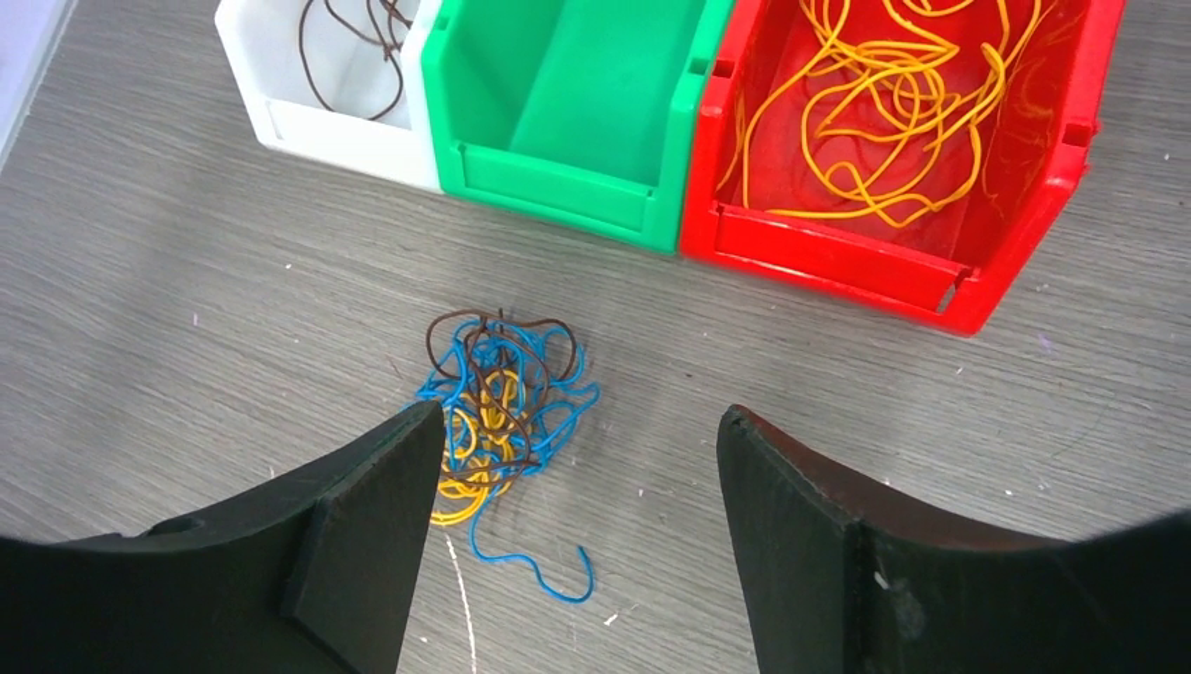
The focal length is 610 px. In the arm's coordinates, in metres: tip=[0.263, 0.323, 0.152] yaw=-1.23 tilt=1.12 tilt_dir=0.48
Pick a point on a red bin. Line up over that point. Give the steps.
Red bin: pixel (931, 270)
Going straight down, the gripper lands at: (661, 450)
Offset right in the picture ≈ 0.108 m
Offset up in the picture ≈ 0.060 m
Picture right, in the arm's axes = (cos(yaw), sin(yaw)) = (cos(-1.23), sin(-1.23)) = (0.334, -0.942)
Picture up, in the arm's axes = (-sin(yaw), cos(yaw)) = (0.942, 0.334)
Move = offset right × picture right + offset up × picture up = 0.108 × (0.334, -0.942) + 0.060 × (0.942, 0.334) = (0.093, -0.082) m
Target = tip + move = (0.263, 0.323) + (0.093, -0.082) = (0.356, 0.241) m
Distance to move = √(0.093² + (-0.082)²) = 0.124 m
Lined up before moving (within 0.02 m)? 0.124 ≥ 0.02, so no
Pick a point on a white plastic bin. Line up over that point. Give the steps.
White plastic bin: pixel (382, 148)
Going straight down, the gripper lands at: (661, 450)
Offset right in the picture ≈ -0.126 m
Offset up in the picture ≈ 0.145 m
Picture right, in the arm's axes = (cos(yaw), sin(yaw)) = (cos(-1.23), sin(-1.23)) = (0.334, -0.942)
Picture up, in the arm's axes = (-sin(yaw), cos(yaw)) = (0.942, 0.334)
Move = offset right × picture right + offset up × picture up = -0.126 × (0.334, -0.942) + 0.145 × (0.942, 0.334) = (0.095, 0.167) m
Target = tip + move = (0.263, 0.323) + (0.095, 0.167) = (0.358, 0.490) m
Distance to move = √(0.095² + 0.167²) = 0.192 m
Lined up before moving (within 0.02 m)? 0.192 ≥ 0.02, so no
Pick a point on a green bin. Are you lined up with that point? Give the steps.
Green bin: pixel (563, 77)
Going straight down, the gripper lands at: (661, 450)
Offset right in the picture ≈ -0.044 m
Offset up in the picture ≈ 0.196 m
Picture right, in the arm's axes = (cos(yaw), sin(yaw)) = (cos(-1.23), sin(-1.23)) = (0.334, -0.942)
Picture up, in the arm's axes = (-sin(yaw), cos(yaw)) = (0.942, 0.334)
Move = offset right × picture right + offset up × picture up = -0.044 × (0.334, -0.942) + 0.196 × (0.942, 0.334) = (0.170, 0.107) m
Target = tip + move = (0.263, 0.323) + (0.170, 0.107) = (0.433, 0.430) m
Distance to move = √(0.170² + 0.107²) = 0.201 m
Lined up (within 0.02 m)? 0.201 ≥ 0.02, so no
